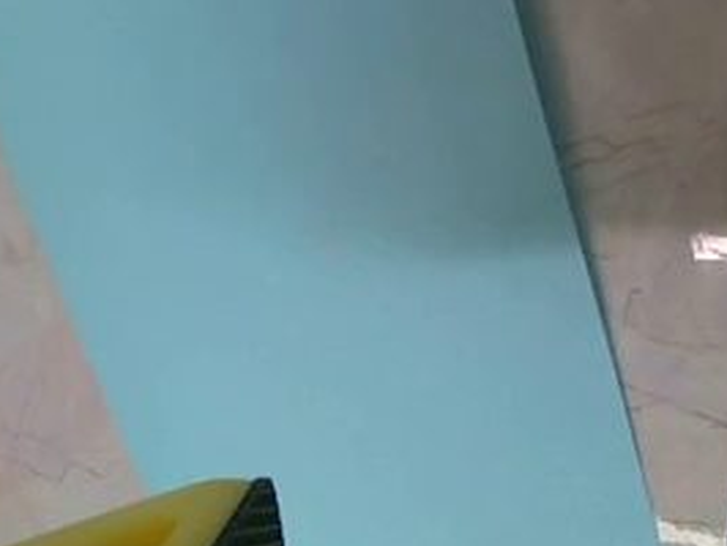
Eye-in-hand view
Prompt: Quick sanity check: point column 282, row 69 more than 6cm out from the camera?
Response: yep

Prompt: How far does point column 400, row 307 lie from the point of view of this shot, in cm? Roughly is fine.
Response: 13

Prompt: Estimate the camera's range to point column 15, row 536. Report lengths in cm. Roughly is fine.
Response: 27

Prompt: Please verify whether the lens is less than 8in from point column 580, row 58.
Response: yep

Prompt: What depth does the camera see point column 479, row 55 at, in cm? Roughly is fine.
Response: 10

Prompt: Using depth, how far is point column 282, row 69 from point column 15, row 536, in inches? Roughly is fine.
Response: 7

